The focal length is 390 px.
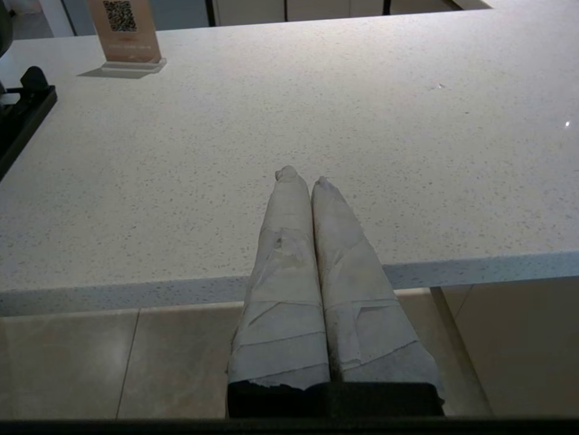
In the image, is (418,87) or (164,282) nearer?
(164,282)

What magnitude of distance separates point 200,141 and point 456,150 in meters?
0.292

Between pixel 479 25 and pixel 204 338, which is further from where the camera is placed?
pixel 204 338

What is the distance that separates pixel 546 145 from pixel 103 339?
4.370 feet

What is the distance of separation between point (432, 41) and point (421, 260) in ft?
1.540

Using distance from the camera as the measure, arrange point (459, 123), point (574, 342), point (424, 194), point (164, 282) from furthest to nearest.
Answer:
point (574, 342)
point (459, 123)
point (424, 194)
point (164, 282)

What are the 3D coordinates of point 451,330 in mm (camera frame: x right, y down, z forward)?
(522, 367, 1271)

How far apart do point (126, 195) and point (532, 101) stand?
508mm

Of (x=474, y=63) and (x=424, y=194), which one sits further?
(x=474, y=63)

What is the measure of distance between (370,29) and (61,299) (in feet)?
2.119

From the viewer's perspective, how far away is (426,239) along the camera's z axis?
1.130 ft

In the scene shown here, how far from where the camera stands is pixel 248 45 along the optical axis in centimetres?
65.7

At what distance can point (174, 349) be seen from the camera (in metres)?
1.265

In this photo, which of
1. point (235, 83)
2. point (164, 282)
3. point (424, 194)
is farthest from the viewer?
point (235, 83)

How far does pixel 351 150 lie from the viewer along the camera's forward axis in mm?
439

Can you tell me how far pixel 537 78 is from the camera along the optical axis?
1.793 ft

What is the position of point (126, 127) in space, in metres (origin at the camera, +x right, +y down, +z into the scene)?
(-0.208, -0.114, 0.486)

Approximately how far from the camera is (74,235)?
1.170 ft

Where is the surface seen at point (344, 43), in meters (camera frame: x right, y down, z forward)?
(0.090, -0.290, 0.651)

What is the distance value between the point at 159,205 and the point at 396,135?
278 mm

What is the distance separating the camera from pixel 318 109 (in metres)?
0.503

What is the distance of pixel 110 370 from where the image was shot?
1205 millimetres

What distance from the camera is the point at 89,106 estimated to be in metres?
0.527
